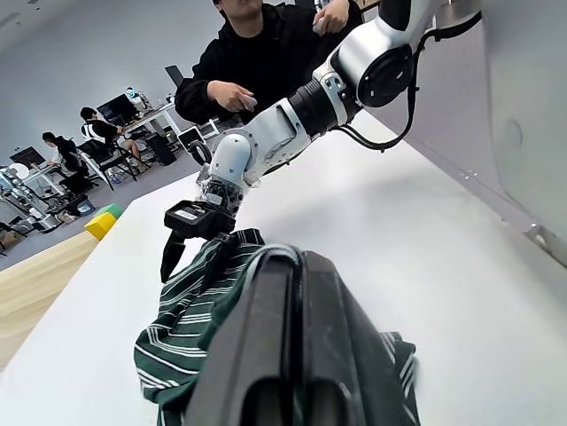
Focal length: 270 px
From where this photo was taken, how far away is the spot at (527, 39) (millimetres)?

Around 155 mm.

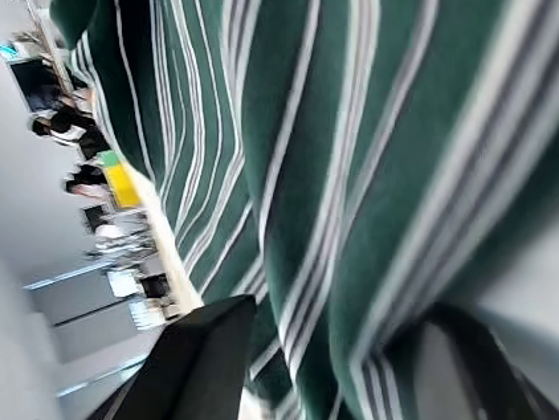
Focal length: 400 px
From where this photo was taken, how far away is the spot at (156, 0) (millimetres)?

Around 198 mm.

